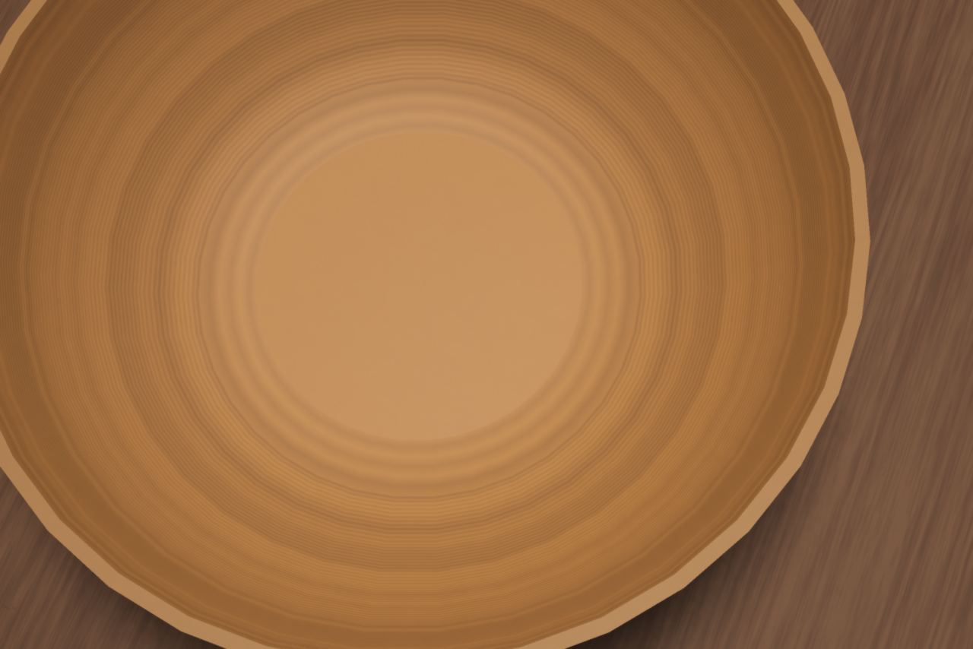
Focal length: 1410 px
What's the camera's distance to the bowl at (417,303), in cm?
That's 33.3 cm.
Okay, pixel (606,551) versus pixel (275,64): which one's closer to the camera?
Pixel (606,551) is in front.
The bowl at (417,303) is how far from pixel (854,500), in cm?
My estimate is 11.0 cm.
Please tell me the depth of pixel (616,336) as seen from the camera. Use cm.
32.9 cm or so.
From the viewpoint of this shot, is pixel (854,500) under 20 cm away? Return a boolean.
false
